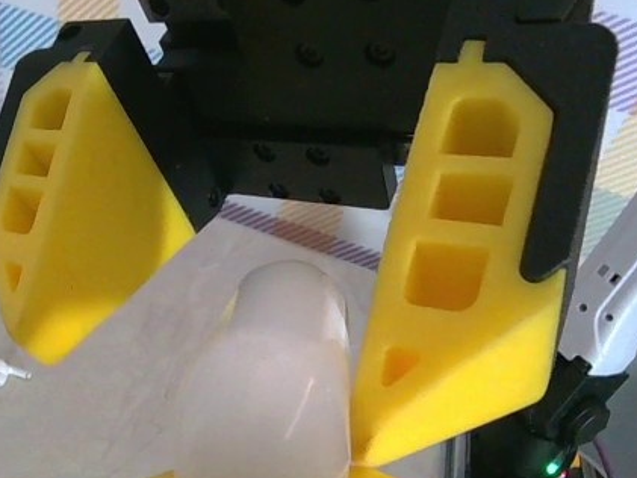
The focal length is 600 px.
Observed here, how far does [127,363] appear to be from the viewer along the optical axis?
1.704 ft

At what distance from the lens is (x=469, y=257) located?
0.09m

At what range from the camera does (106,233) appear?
0.433 feet

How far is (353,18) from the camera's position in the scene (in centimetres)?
12.5

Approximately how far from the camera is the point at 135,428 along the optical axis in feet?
1.52

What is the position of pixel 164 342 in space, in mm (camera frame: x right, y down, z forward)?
(-148, 100, 555)

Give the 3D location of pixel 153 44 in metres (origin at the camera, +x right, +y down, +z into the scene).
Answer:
(-0.215, -0.252, 0.775)

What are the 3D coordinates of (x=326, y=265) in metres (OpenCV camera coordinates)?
(0.008, 0.034, 0.749)

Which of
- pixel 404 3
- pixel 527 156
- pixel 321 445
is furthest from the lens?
pixel 404 3

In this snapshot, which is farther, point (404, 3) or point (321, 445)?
point (404, 3)

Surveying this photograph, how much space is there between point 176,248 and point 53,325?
4.6cm

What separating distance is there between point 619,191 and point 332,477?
76.2 centimetres

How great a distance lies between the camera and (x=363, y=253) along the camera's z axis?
841 millimetres

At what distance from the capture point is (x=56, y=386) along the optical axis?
1.560 feet

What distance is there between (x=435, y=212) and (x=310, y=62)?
6.0cm

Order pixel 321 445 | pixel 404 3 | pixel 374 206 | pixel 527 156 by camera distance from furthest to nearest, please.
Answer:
pixel 374 206 > pixel 404 3 > pixel 527 156 > pixel 321 445

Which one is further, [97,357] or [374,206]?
[97,357]

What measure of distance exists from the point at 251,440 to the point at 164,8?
12.0cm

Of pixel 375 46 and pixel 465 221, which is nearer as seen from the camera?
pixel 465 221

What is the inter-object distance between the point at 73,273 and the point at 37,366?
1.390 feet

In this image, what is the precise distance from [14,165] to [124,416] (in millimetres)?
394

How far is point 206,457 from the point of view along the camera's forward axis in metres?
0.06

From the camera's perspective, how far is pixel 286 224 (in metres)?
0.85
